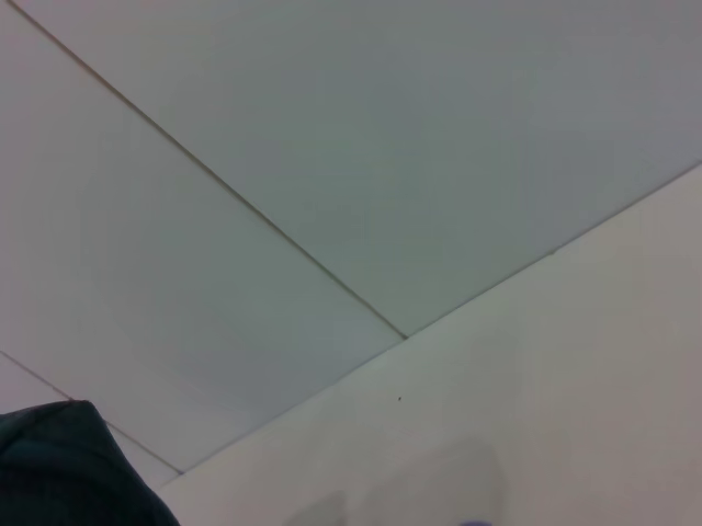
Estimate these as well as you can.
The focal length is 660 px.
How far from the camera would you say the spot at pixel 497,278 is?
43.9cm.
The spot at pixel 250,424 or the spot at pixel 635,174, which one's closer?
The spot at pixel 635,174.
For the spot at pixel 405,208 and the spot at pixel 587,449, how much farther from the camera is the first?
13.9cm.
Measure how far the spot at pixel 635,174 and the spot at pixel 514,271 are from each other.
9.6cm.
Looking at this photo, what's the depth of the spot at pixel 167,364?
59.0cm.
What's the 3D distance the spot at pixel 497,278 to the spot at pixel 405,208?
7.9cm.
